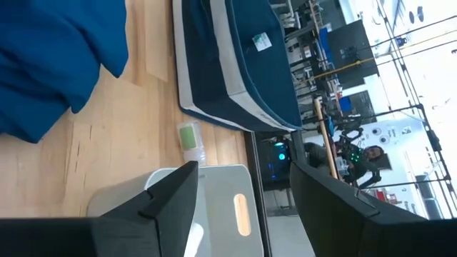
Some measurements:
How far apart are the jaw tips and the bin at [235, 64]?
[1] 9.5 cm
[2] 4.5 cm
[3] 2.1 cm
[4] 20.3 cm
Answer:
4
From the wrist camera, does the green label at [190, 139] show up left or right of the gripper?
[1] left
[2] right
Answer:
1
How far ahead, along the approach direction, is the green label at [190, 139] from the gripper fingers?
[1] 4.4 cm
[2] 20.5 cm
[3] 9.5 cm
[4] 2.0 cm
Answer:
2
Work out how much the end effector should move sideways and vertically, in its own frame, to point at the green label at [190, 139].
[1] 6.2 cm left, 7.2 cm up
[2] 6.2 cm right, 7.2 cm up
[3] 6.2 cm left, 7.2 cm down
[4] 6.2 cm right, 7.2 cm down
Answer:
3
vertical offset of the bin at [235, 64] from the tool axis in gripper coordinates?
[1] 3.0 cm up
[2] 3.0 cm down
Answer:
1
